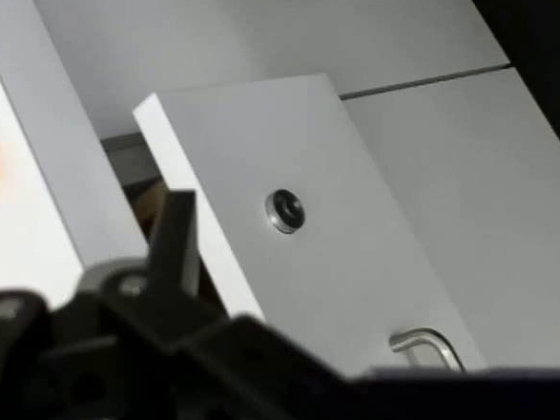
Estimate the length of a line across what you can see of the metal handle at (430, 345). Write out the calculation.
Real span ~ 3.1 cm
Endpoints: (395, 334), (456, 354)
Span in the image = sqrt((456 - 395)**2 + (354 - 334)**2) = 64 px
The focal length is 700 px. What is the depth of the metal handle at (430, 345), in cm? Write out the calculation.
Depth = focal length * real span / span in the image = 700 * 3.1 / 64 = 33.9 cm
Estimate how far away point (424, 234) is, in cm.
54.3
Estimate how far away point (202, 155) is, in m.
0.340
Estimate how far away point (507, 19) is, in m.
0.949
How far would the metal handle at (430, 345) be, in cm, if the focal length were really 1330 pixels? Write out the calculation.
Depth = focal length * real span / span in the image = 1330 * 3.1 / 64 = 64.4 cm
